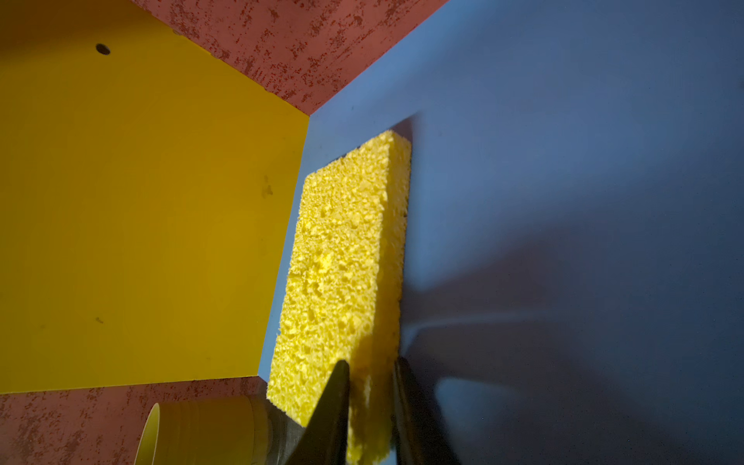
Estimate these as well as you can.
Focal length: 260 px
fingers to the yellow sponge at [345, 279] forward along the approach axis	0.030 metres
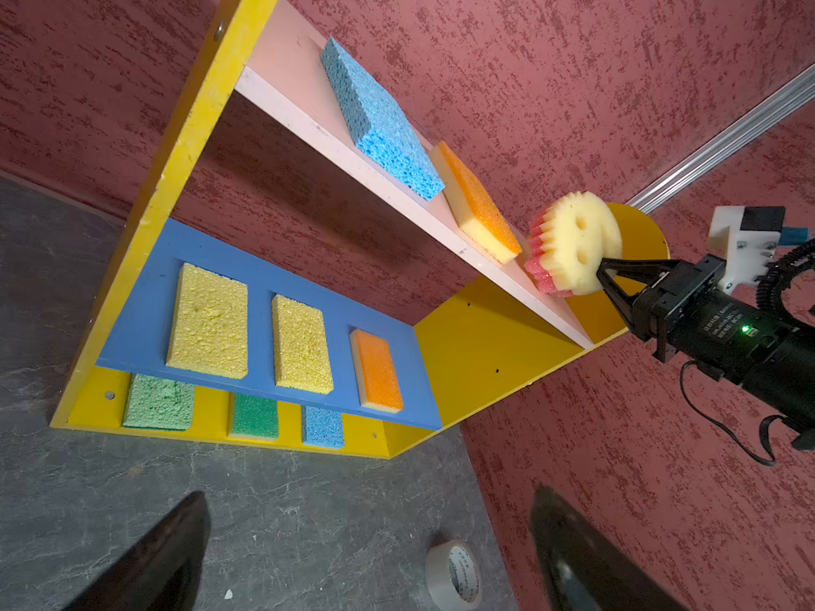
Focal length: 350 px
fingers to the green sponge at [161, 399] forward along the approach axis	0.277 metres
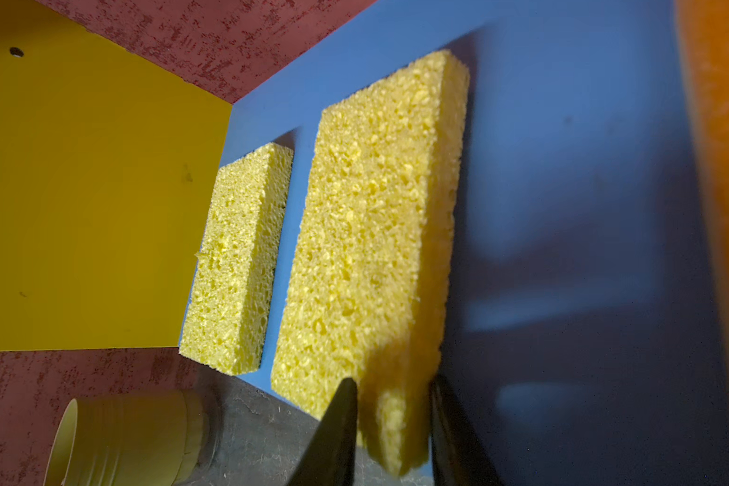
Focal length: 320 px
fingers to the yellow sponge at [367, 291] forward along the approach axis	0.022 metres
